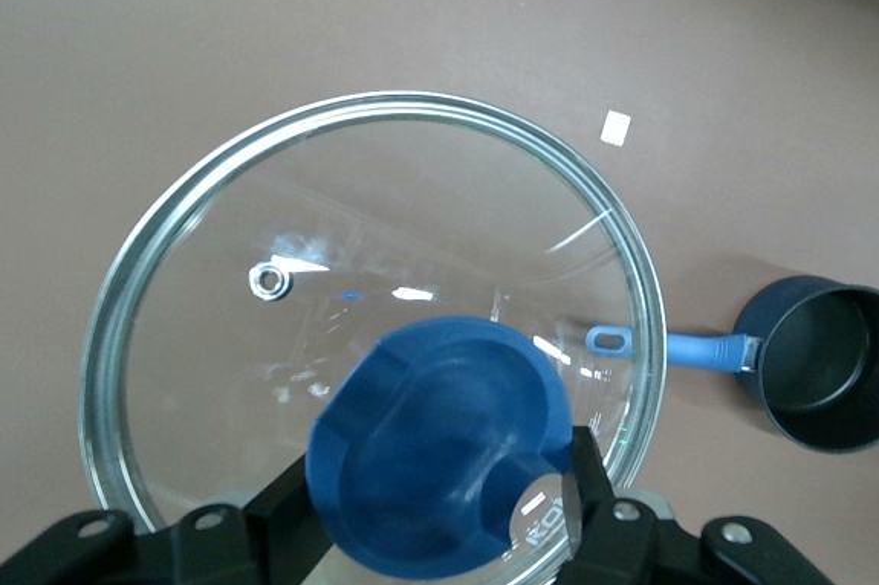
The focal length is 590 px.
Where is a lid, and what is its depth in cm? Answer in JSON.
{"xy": [355, 219], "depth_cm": 49.3}
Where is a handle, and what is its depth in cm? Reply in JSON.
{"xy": [731, 353], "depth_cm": 56.2}
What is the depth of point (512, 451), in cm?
14.0
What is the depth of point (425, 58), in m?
0.61
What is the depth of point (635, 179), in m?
0.62
